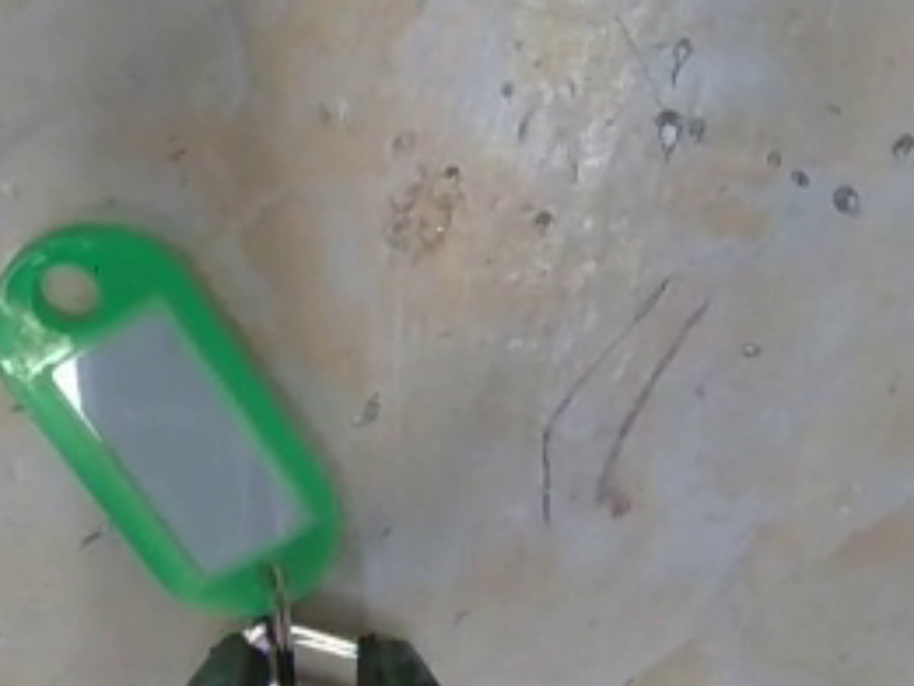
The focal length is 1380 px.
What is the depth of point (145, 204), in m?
0.137
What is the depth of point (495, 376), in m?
0.149
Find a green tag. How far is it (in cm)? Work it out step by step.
Pixel: (110, 341)
Endpoints: (34, 241), (295, 597)
Size in pixels = sqrt((295 - 34)^2 + (597 - 241)^2) = 441 px
Actual size ≈ 5.0 cm
Distance = focal length * actual size / size in pixels = 1380 * 5.0 / 441 = 15.6 cm
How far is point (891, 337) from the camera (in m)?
0.151
